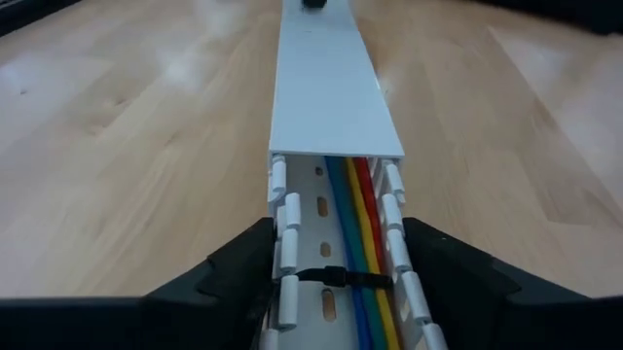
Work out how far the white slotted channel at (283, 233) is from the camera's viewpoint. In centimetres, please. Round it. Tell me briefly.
The white slotted channel at (283, 233) appears at a camera distance of 9 centimetres.

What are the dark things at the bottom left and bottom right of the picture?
They are the black fingers of the gripper.

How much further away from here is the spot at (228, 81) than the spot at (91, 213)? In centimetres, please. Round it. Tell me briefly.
The spot at (228, 81) is farther from the camera than the spot at (91, 213) by 9 centimetres.

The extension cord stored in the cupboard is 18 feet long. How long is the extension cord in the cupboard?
18 feet

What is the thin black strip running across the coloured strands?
It looks like a black cable tie or strap.

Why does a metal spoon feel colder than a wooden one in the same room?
Metal conducts heat away from your hand faster than wood does.

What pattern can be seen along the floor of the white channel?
A row of oval holes

